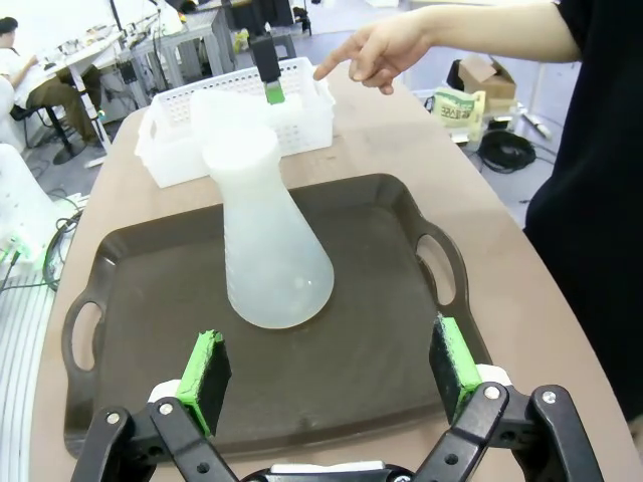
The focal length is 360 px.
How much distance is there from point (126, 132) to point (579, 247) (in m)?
0.801

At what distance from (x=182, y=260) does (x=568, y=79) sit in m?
3.774

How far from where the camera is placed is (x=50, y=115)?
235.1 centimetres

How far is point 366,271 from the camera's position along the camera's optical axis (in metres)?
0.364

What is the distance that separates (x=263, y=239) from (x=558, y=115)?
2849mm

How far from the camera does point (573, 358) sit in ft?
0.916

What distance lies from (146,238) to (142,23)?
7.877ft

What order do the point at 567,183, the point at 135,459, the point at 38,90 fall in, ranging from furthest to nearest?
the point at 38,90 → the point at 567,183 → the point at 135,459

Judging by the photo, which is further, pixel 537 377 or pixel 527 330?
pixel 527 330

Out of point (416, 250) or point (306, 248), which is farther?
point (416, 250)

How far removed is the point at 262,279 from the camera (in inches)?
11.53

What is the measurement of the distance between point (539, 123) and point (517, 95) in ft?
1.741

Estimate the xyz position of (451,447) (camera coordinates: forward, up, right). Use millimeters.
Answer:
(72, -45, 30)

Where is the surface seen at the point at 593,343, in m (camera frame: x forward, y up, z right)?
(0.304, -0.099, 0.288)

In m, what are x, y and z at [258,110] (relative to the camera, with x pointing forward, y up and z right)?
(0.506, 0.207, -0.094)

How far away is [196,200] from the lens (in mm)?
477

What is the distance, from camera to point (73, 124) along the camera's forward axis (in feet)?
7.043

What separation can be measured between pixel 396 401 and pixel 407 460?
0.051 m

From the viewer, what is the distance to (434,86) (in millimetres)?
2575

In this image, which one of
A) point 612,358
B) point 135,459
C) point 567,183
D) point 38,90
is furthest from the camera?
point 38,90

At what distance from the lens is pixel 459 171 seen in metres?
0.463

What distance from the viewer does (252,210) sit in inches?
9.91
